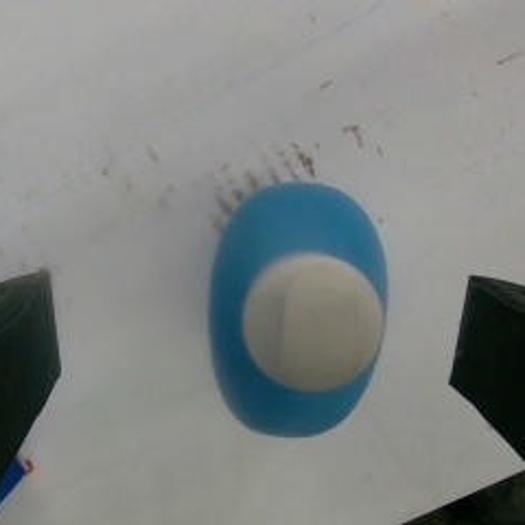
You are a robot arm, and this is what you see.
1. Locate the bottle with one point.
(294, 230)
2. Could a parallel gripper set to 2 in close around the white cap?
yes
